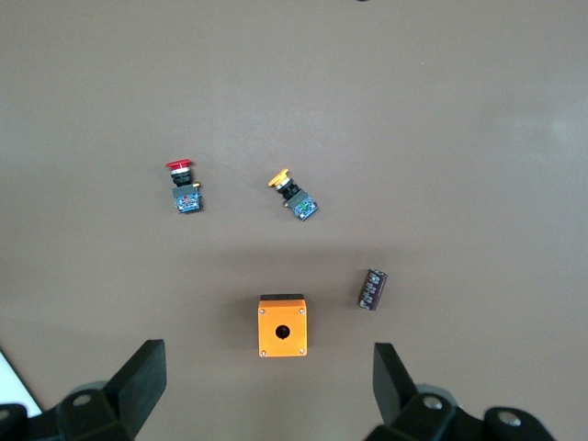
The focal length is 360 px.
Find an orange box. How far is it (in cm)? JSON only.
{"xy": [283, 323], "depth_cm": 53.0}
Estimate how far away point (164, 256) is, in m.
0.570
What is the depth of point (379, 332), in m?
0.602
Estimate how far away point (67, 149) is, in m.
0.544
